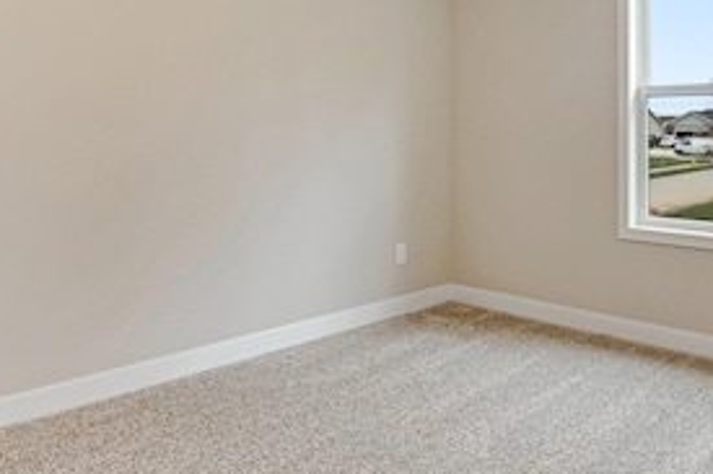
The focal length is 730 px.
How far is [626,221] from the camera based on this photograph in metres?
3.80

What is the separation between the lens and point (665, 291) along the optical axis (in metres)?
3.66

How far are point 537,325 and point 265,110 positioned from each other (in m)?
1.95

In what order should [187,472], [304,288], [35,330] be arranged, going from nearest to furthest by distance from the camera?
1. [187,472]
2. [35,330]
3. [304,288]

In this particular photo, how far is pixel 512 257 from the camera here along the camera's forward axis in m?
4.42

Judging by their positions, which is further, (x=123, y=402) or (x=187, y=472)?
(x=123, y=402)

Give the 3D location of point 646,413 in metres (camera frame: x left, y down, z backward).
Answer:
(-1.17, 0.70, -2.90)

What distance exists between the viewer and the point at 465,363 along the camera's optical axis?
3.58m

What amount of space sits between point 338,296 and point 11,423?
163 centimetres

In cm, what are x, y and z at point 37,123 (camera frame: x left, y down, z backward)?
(123, -47, -308)

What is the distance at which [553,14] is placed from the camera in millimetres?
3972

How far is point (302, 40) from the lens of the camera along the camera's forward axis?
3.83m

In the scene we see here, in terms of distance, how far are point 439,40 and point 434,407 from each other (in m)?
2.41

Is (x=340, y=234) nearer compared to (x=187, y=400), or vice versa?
(x=187, y=400)

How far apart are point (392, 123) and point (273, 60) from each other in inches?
35.2

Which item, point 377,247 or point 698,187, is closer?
point 698,187

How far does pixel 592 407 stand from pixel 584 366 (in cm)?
50

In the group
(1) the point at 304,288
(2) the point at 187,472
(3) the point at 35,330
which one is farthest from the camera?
(1) the point at 304,288

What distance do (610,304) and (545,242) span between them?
529 mm

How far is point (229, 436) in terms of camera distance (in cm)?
294

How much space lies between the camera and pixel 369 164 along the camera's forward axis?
13.9ft

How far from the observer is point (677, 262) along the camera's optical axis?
3.59 meters

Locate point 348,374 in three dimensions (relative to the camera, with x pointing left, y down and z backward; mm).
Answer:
(5, 610, -3519)
